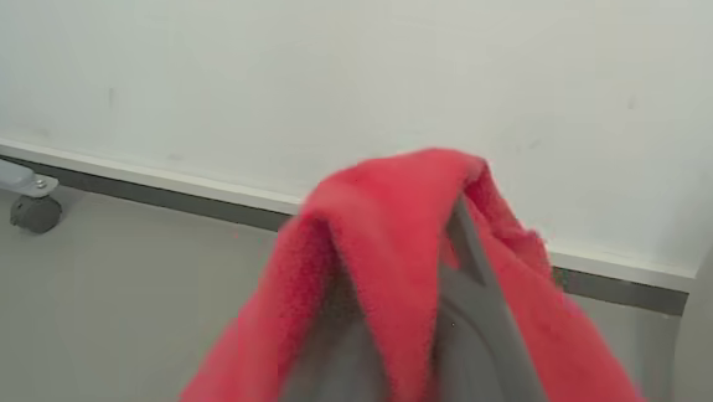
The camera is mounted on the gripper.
Depth-wise, which is further back, point (x=542, y=185) or point (x=58, y=144)? Answer in a sentence.

Out of point (x=542, y=185) and point (x=58, y=144), the one further from the camera is point (x=58, y=144).

Which one's nearer, point (x=42, y=253) or point (x=661, y=63)? Answer in a sentence.

Out of point (x=42, y=253) and point (x=661, y=63), closest to the camera is point (x=661, y=63).

Point (x=568, y=125) and point (x=42, y=253): distance? Answer in a sentence.

Measured in 3D, the distance from point (x=568, y=125) to point (x=42, y=253) is 739 mm.

i need the depth for point (x=568, y=125)
Answer in a sentence.

The camera sees point (x=568, y=125) at a depth of 605 mm.

Estimate the distance from the camera to point (x=613, y=94). Answer in a sentence.

Point (x=613, y=94) lies at roughly 566 mm from the camera.

Measure how far point (x=661, y=63) and point (x=613, y=94) are from each other. Answer in a sentence.

Going straight from point (x=661, y=63) to point (x=613, y=94) covers 55 mm.

Range to point (x=574, y=128)? Answer in a sentence.

The camera sees point (x=574, y=128) at a depth of 604 mm.

